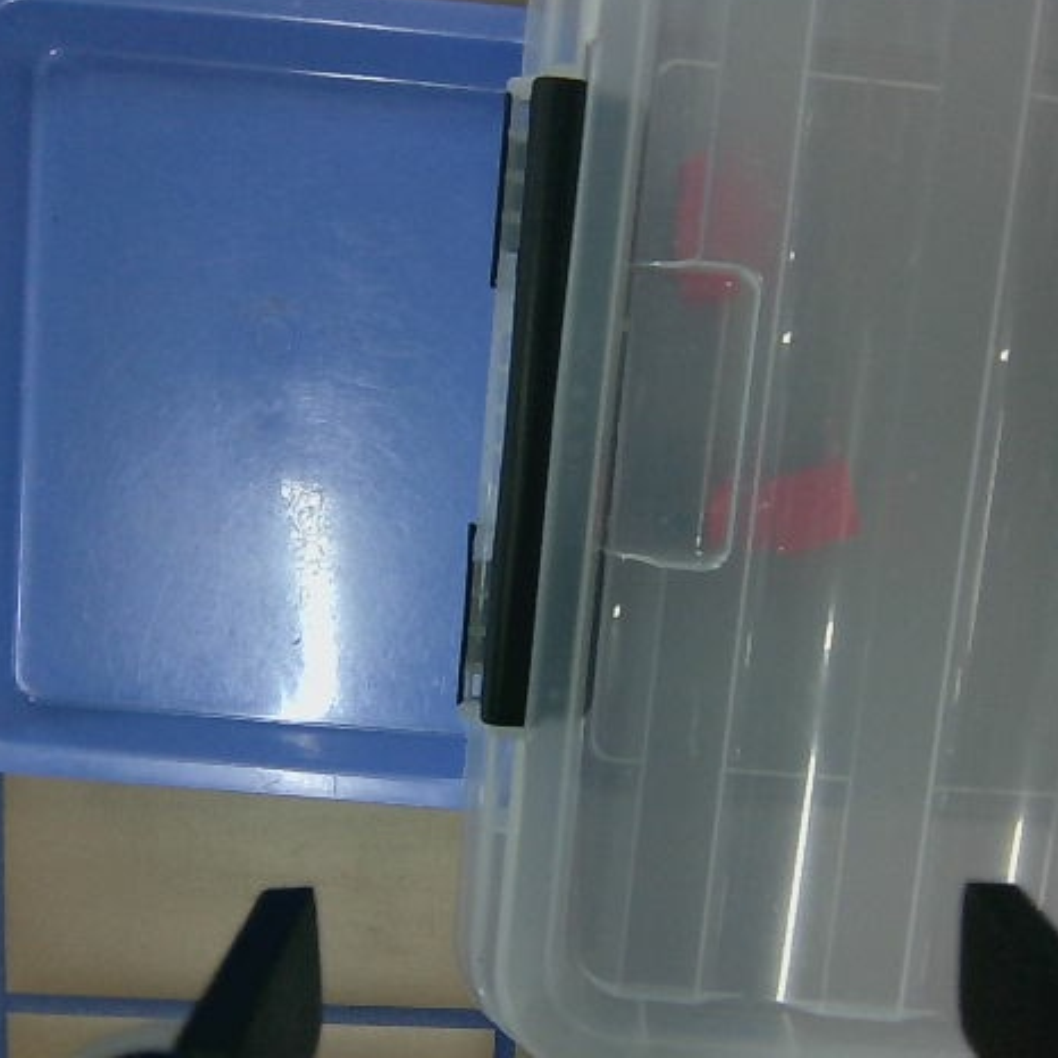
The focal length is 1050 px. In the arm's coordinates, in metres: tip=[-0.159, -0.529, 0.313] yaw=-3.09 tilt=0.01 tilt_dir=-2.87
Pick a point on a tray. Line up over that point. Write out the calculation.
Tray: pixel (244, 425)
Where the gripper would land: (603, 666)
Gap right in the image ≈ -0.149 m
Gap up in the image ≈ 0.068 m
Image right, in the arm's axes = (cos(yaw), sin(yaw)) = (cos(-3.09), sin(-3.09)) = (-0.999, -0.052)
Image up, in the arm's axes = (-sin(yaw), cos(yaw)) = (0.052, -0.999)
Move = gap right × image right + gap up × image up = -0.149 × (-0.999, -0.052) + 0.068 × (0.052, -0.999) = (0.152, -0.060) m
Target = tip + move = (-0.159, -0.529) + (0.152, -0.060) = (-0.007, -0.589) m
Length of the move = √(0.152² + (-0.060)²) = 0.163 m
Already lined up (within 0.02 m)? 0.163 ≥ 0.02, so no
